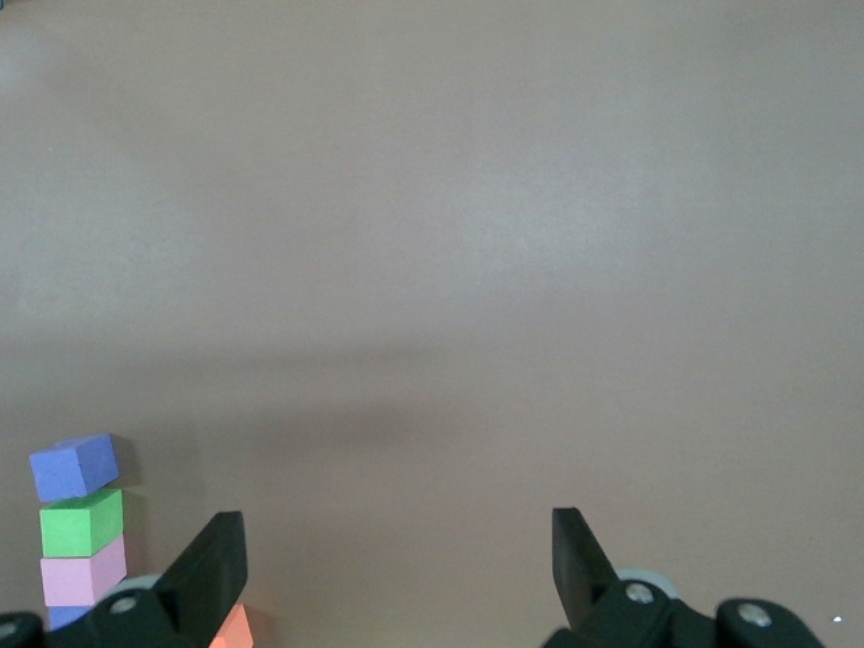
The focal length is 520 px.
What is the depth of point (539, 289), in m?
0.624
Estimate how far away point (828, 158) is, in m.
0.592
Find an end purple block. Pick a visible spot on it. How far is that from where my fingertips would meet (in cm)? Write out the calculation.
Where the fingertips would meet: at (401, 516), depth ≈ 16.4 cm
End purple block: at (74, 467), depth ≈ 60.4 cm
Forward = object depth - fingertip depth = 60.4 - 16.4 = 44.0 cm
Right of the fingertips ≈ -41.0 cm
Down from the fingertips ≈ 10.6 cm
Total distance = √(forward² + right² + down²) = √(44.0² + (-41.0)² + 10.6²) = 61.1 cm
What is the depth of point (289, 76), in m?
0.611
